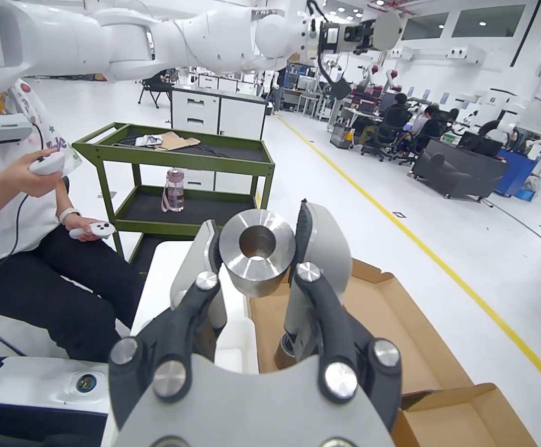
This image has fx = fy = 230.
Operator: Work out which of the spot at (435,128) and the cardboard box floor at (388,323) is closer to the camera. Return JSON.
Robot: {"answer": "cardboard box floor at (388,323)"}
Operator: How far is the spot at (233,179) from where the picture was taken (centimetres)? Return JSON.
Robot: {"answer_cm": 211.0}
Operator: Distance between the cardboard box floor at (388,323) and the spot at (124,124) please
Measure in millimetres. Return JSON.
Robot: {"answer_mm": 1279}
